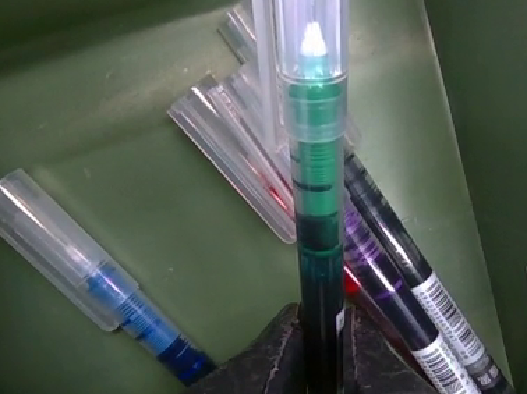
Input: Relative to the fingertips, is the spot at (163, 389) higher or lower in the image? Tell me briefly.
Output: In the image, the spot at (163, 389) appears lower than the fingertips.
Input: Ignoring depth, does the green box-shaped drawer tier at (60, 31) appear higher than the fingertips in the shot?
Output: Yes.
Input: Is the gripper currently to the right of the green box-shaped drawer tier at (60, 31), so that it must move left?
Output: Yes.
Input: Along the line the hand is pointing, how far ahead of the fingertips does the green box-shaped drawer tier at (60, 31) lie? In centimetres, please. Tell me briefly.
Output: Looks like 3.0 cm.
